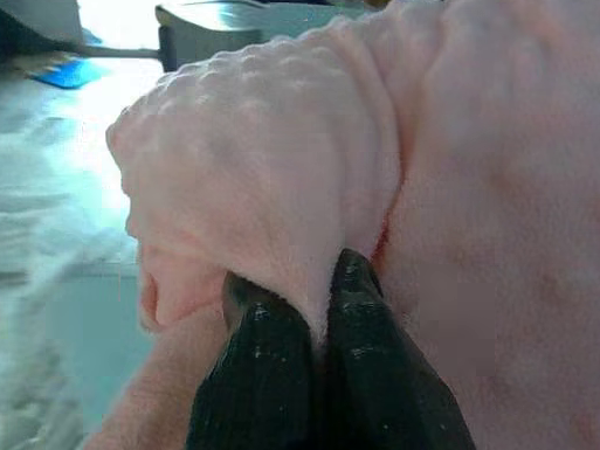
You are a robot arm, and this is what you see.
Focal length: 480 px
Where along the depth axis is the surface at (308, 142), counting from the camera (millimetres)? The distance from the camera to the surface at (308, 142) is 96 mm.
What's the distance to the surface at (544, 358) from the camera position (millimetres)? The range from the camera to the surface at (544, 358) is 86 mm.
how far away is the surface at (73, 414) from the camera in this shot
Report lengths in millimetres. Along the camera's viewing axis, the surface at (73, 414) is 911 mm out.
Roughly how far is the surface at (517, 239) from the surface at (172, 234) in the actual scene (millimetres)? The actual distance between the surface at (517, 239) and the surface at (172, 234) is close to 70 mm.
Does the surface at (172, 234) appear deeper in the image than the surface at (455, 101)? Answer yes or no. no
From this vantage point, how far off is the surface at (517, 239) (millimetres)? The picture puts the surface at (517, 239) at a depth of 98 mm.
